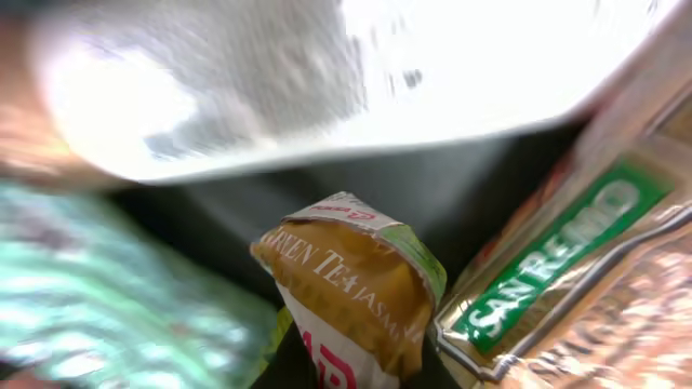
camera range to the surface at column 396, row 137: 10 cm
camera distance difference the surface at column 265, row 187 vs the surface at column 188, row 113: 5 cm
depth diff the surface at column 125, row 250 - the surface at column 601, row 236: 4 cm
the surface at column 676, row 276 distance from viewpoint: 8 cm
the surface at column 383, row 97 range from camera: 9 cm
